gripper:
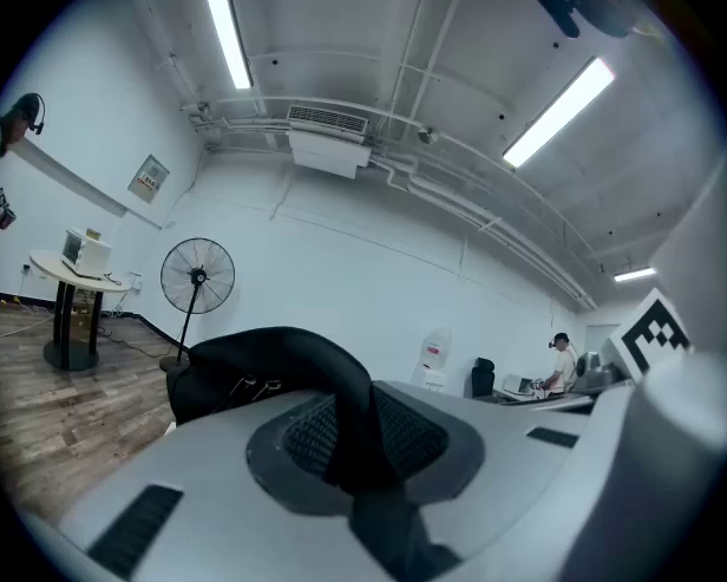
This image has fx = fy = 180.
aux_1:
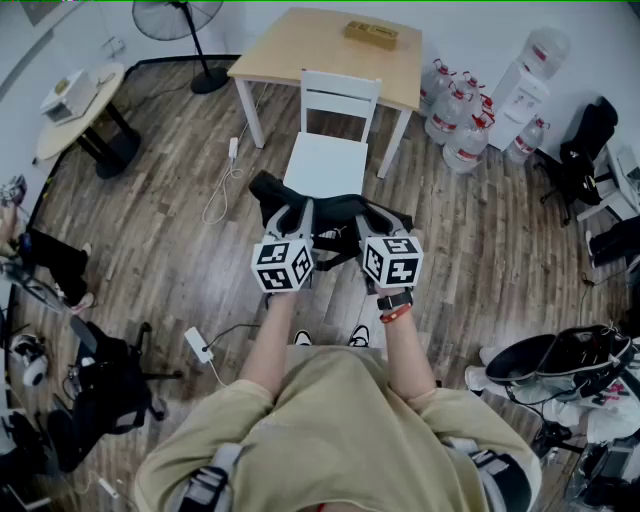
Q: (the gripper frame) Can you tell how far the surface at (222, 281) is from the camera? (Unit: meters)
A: Roughly 1.71m.
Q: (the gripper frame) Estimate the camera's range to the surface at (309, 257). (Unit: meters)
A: Roughly 2.19m.
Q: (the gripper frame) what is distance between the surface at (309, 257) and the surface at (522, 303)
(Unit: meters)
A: Roughly 3.50m.
